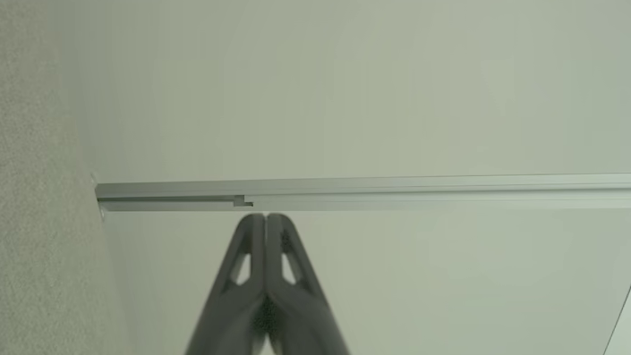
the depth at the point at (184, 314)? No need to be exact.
About 84 centimeters
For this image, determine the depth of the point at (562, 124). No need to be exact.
About 75 centimeters
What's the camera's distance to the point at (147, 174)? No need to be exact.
About 71 centimeters
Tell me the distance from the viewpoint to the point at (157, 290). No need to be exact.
About 82 centimeters
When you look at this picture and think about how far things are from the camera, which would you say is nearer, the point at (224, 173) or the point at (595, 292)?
The point at (224, 173)
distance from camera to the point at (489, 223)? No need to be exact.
About 82 centimeters
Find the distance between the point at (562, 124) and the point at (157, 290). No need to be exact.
About 77 centimeters
